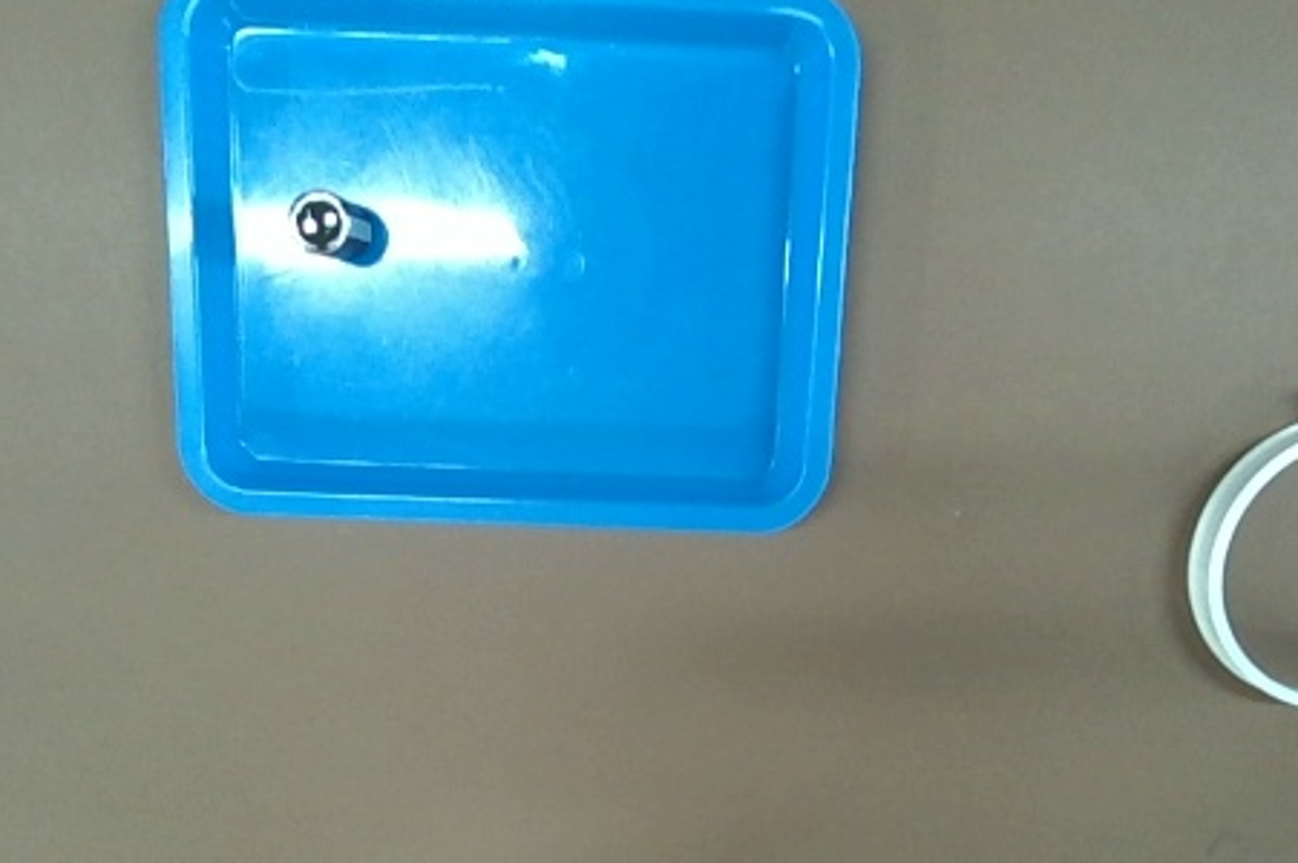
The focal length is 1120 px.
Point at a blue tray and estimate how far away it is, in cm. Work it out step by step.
Pixel: (571, 317)
Opposite edges: (171, 233), (844, 258)
Apparent size = sqrt((844 - 171)**2 + (258 - 233)**2) = 673 px
Physical size ~ 33.3 cm
Distance from the camera = focal length * physical size / apparent size = 1120 * 33.3 / 673 = 55.4 cm
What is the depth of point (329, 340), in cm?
58.0
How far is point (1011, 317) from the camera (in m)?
0.59
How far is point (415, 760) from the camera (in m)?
0.63
